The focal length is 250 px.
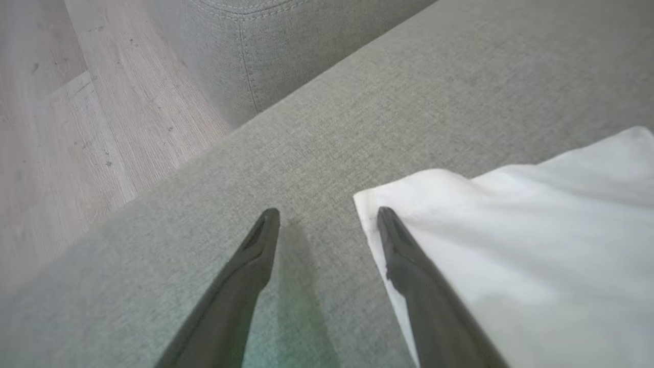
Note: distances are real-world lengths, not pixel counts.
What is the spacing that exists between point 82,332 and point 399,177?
15.5cm

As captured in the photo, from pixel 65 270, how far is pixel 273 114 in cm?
13.8

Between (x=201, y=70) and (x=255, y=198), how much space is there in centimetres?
22.8

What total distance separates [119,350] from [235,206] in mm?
74

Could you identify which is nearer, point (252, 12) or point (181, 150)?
point (252, 12)

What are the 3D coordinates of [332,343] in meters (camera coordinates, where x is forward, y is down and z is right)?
(0.085, 0.051, 0.001)

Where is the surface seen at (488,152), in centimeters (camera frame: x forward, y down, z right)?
(10.1, -1.8, 6.6)

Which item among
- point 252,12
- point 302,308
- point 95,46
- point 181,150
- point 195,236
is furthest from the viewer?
point 95,46

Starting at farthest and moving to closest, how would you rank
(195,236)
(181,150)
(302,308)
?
1. (181,150)
2. (195,236)
3. (302,308)

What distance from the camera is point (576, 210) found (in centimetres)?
8.8

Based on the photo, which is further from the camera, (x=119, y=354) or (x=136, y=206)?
(x=136, y=206)

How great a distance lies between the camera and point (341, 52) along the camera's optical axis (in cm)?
24.2

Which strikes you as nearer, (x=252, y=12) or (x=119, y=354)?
(x=119, y=354)

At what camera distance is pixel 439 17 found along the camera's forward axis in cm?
14.4

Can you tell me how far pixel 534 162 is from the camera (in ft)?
0.318

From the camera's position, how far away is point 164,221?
0.398 feet

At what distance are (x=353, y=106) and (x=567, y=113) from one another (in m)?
0.093

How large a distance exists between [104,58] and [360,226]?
933 millimetres

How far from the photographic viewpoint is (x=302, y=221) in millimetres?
103

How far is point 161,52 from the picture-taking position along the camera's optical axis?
64.6 centimetres

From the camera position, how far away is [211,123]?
1.862 ft

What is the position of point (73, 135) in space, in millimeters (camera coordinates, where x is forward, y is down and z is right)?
(588, -153, -638)

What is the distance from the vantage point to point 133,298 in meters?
0.105
